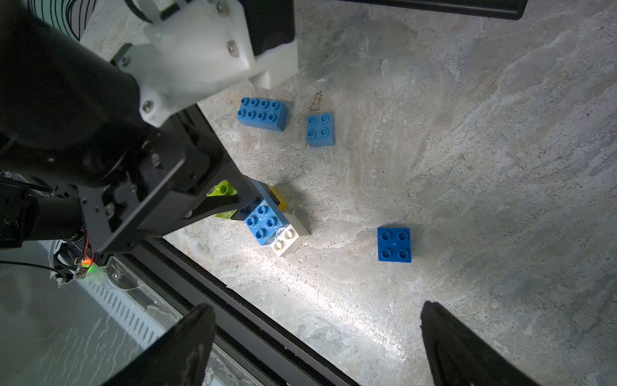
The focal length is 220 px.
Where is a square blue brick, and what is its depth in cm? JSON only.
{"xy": [393, 237], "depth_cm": 22.2}
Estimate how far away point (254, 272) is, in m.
0.275
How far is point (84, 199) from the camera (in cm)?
11.7
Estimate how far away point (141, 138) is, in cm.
11.5
